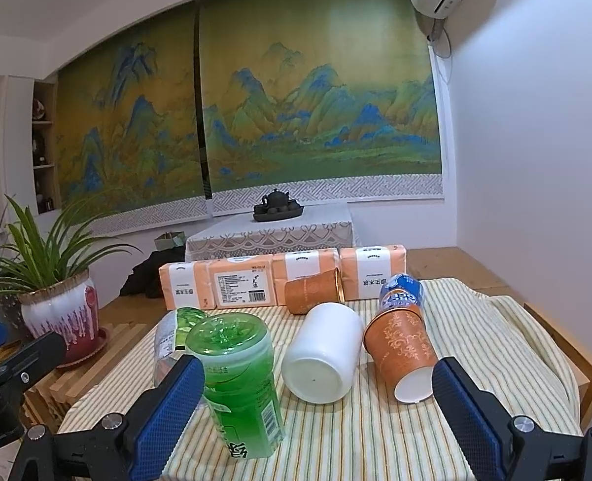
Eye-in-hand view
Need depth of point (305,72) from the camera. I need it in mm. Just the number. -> 1679
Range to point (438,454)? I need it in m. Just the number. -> 0.184
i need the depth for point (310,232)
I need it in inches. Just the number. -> 46.6
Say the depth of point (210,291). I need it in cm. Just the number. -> 52.9
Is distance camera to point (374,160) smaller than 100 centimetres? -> No.
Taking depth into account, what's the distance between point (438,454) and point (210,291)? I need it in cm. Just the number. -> 44.7
